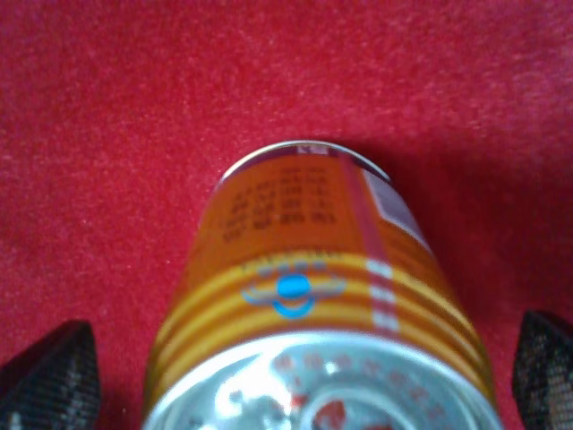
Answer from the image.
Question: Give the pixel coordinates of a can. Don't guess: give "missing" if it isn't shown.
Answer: <314, 296>

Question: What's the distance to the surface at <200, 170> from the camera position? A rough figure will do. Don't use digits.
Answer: one hundred sixty-two millimetres

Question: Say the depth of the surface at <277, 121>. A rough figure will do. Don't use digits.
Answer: one hundred fifty-seven millimetres

